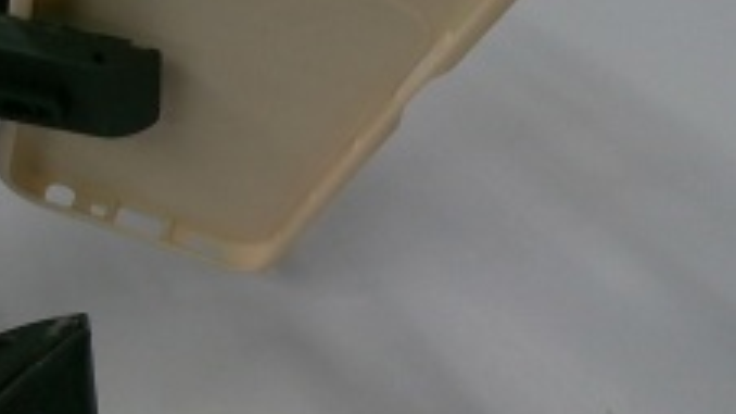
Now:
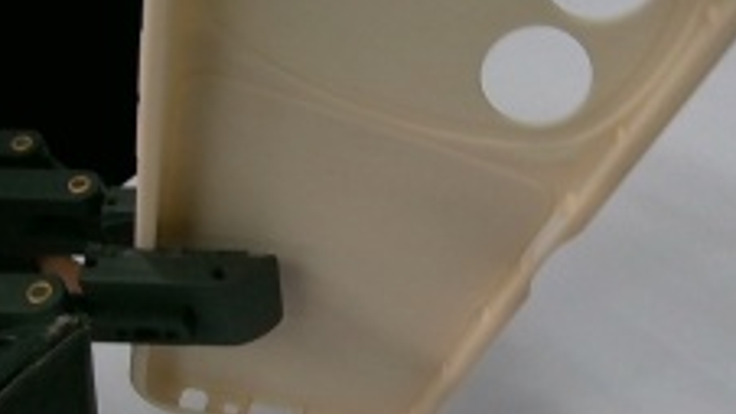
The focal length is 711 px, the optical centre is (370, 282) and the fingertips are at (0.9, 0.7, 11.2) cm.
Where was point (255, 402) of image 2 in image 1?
[123, 207]
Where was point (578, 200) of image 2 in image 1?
[453, 39]
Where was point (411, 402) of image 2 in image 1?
[277, 226]
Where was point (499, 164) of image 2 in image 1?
out of view
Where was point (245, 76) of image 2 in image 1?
out of view
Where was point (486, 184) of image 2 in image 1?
[369, 16]
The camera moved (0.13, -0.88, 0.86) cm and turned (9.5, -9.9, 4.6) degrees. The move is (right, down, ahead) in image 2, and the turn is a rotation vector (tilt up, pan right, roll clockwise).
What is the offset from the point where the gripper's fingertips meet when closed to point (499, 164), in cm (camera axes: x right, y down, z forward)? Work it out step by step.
In image 1: out of view, so can't triangulate
Depth by eye ≈ 13.4 cm
Right of the camera = (x - centre x) · depth / focal length = (499 - 370) · 13.4 / 711 = 2.4 cm
Down from the camera = (y - centre y) · depth / focal length = (164 - 282) · 13.4 / 711 = -2.2 cm
Offset = (right, down, depth) - fingertips = (2.4, -2.2, 13.4) - (0.9, 0.7, 11.2) = (1.5, -2.9, 2.2) cm
Would the fingertips close on that exact spot? no
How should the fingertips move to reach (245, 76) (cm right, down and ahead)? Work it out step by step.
In image 1: out of view, so can't triangulate
Depth by eye ≈ 12.6 cm
Right of the camera = (x - centre x) · depth / focal length = (245 - 370) · 12.6 / 711 = -2.2 cm
Down from the camera = (y - centre y) · depth / focal length = (76 - 282) · 12.6 / 711 = -3.7 cm
Offset = (right, down, depth) - fingertips = (-2.2, -3.7, 12.6) - (0.9, 0.7, 11.2) = (-3.1, -4.4, 1.4) cm
Would the fingertips close on that exact spot? no
